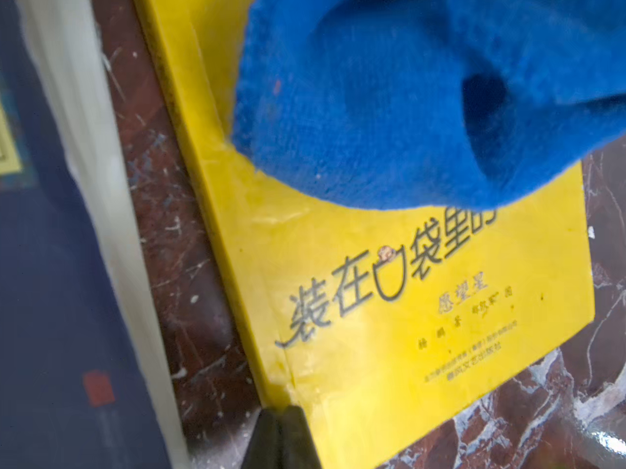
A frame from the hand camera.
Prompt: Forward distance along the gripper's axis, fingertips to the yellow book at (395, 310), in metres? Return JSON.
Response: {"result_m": 0.024}

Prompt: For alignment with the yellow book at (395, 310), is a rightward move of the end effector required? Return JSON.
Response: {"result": true}

